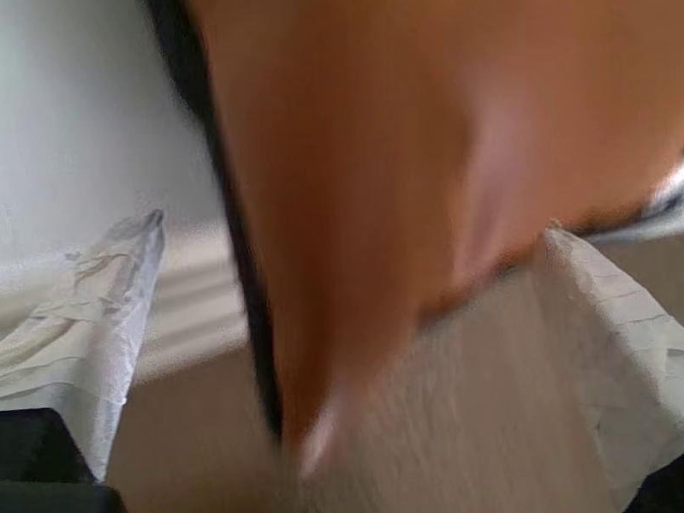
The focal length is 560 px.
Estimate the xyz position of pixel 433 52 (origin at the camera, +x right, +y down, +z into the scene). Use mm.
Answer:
(22, -50, 141)

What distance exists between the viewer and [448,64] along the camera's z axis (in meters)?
0.144

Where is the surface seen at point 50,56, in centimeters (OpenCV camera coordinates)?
(-8.3, -5.7, 15.2)

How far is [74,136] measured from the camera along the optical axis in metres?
0.154

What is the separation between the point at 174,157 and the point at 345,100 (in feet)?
0.223

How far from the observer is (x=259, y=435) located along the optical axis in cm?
71.9

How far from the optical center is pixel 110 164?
0.526 ft

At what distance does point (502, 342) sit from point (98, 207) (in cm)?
97.5

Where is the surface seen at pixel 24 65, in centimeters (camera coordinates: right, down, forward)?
(-8.8, -5.3, 14.7)

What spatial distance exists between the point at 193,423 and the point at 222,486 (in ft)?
0.292

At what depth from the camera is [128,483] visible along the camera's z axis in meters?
0.601

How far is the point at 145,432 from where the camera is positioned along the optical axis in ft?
2.052

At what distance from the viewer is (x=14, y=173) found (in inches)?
5.64

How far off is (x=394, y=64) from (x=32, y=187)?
0.331 ft

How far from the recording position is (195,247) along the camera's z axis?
179 mm

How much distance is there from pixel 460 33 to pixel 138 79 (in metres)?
0.096

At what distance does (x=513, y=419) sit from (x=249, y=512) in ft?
1.765

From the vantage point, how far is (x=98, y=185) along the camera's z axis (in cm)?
15.7
